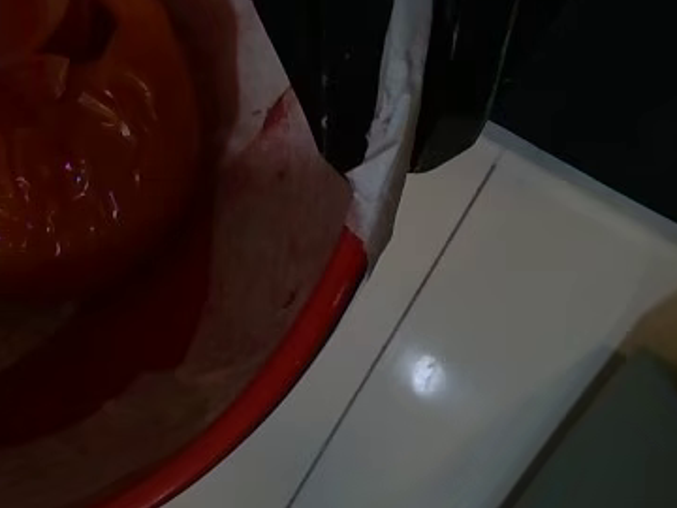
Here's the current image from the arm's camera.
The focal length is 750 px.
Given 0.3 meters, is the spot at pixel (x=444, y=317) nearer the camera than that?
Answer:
No
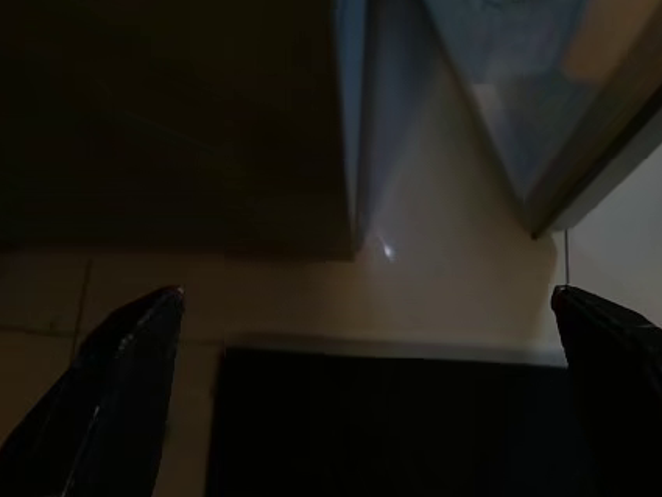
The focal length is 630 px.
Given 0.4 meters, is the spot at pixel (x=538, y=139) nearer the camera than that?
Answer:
No
